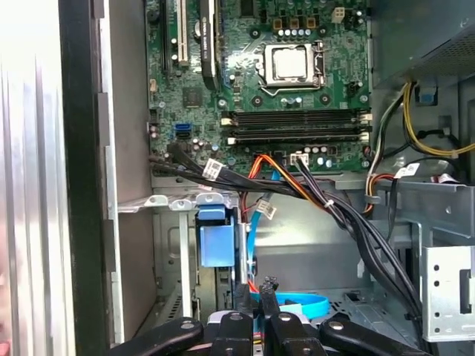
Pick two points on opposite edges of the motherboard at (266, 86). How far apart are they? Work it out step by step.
Actual size ≈ 24.4 cm
Edges: (149, 86), (369, 86)
Size in pixels = 369 - 149 = 220 px
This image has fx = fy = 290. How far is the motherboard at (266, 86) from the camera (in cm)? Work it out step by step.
Distance from the camera = focal length × actual size / size in pixels = 290 × 24.4 / 220 = 32.2 cm
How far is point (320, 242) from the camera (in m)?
0.348
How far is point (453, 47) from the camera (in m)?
0.226
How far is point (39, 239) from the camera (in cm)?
34.9
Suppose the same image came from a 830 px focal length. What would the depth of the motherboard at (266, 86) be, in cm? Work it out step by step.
Distance from the camera = focal length × actual size / size in pixels = 830 × 24.4 / 220 = 92.1 cm
